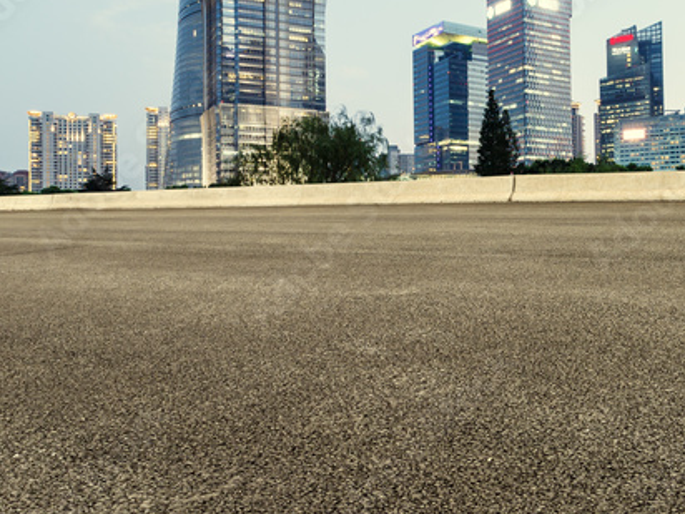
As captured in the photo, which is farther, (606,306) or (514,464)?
(606,306)

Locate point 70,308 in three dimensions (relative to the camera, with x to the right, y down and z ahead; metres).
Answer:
(-1.86, 0.36, 5.83)

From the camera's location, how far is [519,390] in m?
2.86

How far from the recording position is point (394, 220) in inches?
551

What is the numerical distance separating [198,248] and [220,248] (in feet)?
1.07

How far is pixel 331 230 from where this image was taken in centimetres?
1227

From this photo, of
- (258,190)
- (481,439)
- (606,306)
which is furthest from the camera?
(258,190)

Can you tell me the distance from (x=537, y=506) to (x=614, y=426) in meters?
0.67

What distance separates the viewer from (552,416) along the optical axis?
2.51m

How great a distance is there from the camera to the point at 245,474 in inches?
88.7

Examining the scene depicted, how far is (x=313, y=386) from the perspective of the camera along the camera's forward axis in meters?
3.17

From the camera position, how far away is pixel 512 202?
1897 centimetres

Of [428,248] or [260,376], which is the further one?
[428,248]

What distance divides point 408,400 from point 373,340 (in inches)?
44.8

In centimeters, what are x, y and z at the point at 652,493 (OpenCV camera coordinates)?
(81, 62, 181)

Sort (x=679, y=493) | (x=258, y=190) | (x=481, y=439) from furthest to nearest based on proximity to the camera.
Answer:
(x=258, y=190) > (x=481, y=439) > (x=679, y=493)

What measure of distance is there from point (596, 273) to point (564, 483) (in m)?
4.21

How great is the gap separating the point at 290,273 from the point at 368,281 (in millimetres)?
1092

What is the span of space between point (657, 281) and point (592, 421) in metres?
3.21

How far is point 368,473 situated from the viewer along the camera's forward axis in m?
2.16

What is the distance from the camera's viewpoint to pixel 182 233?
13334 millimetres

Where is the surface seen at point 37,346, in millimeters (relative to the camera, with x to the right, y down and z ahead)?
(-1609, 489, 4530)
